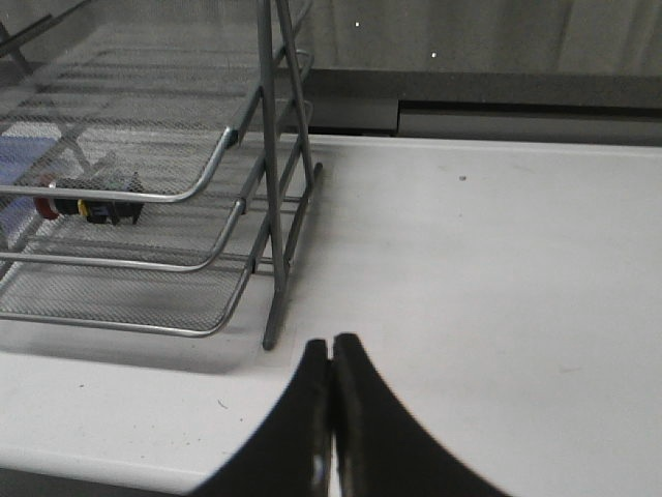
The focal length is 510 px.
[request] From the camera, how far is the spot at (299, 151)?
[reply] about 55.3 cm
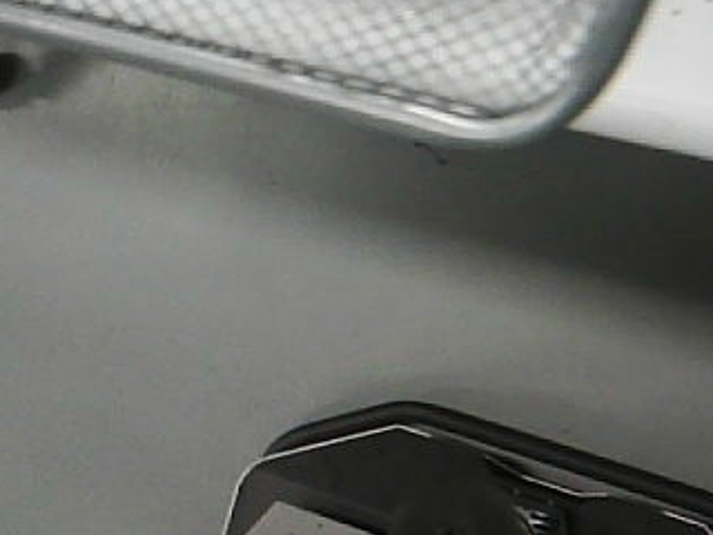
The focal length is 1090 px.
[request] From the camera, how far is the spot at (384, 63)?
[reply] about 19.6 cm
